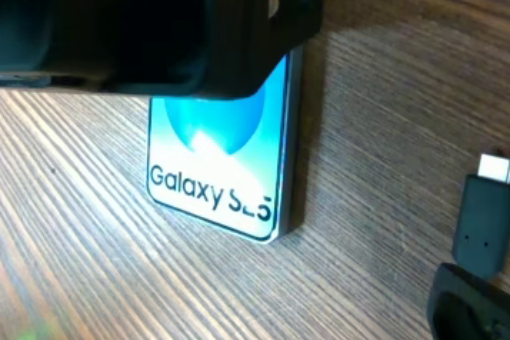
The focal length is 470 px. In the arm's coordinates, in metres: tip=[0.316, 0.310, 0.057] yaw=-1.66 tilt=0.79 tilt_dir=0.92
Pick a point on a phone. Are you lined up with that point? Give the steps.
Phone: pixel (222, 145)
Going straight down, the gripper lands at: (348, 219)
Gap right in the image ~ -0.046 m
Gap up in the image ~ 0.021 m
Image right, in the arm's axes = (cos(yaw), sin(yaw)) = (cos(-1.66), sin(-1.66)) = (-0.089, -0.996)
Image up, in the arm's axes = (-sin(yaw), cos(yaw)) = (0.996, -0.089)
Move = gap right * image right + gap up * image up = -0.046 * (-0.089, -0.996) + 0.021 * (0.996, -0.089) = (0.025, 0.044) m
New position = tip + move = (0.316, 0.310) + (0.025, 0.044) = (0.341, 0.354) m
Length of the move = sqrt(0.025**2 + 0.044**2) = 0.051 m
Lined up (within 0.02 m)? 0.051 >= 0.02, so no
